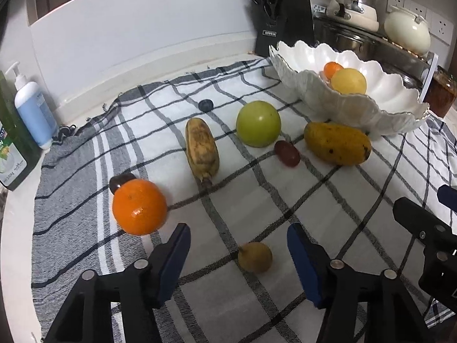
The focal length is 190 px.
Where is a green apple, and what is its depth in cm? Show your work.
Pixel: (259, 121)
Edge pixels: (258, 100), (258, 147)
Apparent size = 147 - 100 = 47 px
Physical size ≈ 4.9 cm
Depth = focal length * physical size / apparent size = 190 * 4.9 / 47 = 19.8 cm
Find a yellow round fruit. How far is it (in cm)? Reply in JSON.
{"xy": [347, 81], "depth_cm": 24.8}
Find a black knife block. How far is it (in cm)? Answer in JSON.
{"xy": [292, 25], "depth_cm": 34.2}
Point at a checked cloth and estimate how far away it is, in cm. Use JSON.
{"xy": [225, 319], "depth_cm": 10.5}
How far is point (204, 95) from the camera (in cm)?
28.6
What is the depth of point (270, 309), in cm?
10.9
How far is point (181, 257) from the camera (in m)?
0.090
